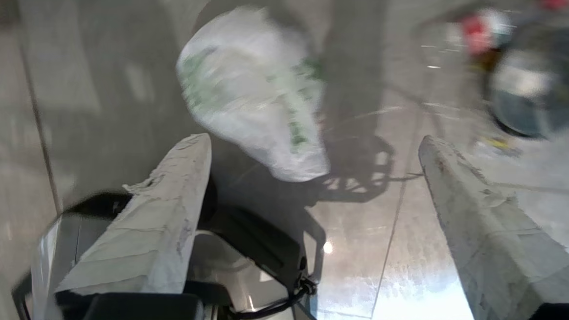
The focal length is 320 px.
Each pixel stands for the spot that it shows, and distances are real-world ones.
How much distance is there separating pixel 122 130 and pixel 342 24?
50.9 centimetres

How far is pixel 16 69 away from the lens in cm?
68.4

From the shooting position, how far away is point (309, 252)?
2.378 feet

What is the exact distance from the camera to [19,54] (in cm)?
67.3

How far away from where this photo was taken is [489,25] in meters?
0.48

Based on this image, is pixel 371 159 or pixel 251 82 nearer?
pixel 251 82

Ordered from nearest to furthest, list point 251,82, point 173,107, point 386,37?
1. point 251,82
2. point 386,37
3. point 173,107

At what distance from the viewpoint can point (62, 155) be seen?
74.0cm

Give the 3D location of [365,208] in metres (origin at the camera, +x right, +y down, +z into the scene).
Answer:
(0.171, 0.103, 0.670)

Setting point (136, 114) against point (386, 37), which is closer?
point (386, 37)

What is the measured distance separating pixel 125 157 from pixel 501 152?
30.83 inches

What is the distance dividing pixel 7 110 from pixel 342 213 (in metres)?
0.79

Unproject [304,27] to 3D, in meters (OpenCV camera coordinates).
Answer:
(0.036, -0.241, 0.576)

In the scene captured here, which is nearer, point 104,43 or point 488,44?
point 488,44

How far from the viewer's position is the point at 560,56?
45.9 centimetres

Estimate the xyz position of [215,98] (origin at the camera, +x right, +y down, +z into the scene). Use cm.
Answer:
(-10.7, -9.4, 48.9)

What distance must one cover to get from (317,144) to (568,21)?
472mm

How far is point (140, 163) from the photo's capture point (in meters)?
0.72

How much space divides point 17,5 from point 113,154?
331 mm

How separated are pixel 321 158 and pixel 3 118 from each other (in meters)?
0.75

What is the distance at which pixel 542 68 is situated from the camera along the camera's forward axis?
18.60 inches

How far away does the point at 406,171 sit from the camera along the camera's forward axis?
63.1 cm

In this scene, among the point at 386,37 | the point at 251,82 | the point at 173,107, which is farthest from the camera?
the point at 173,107
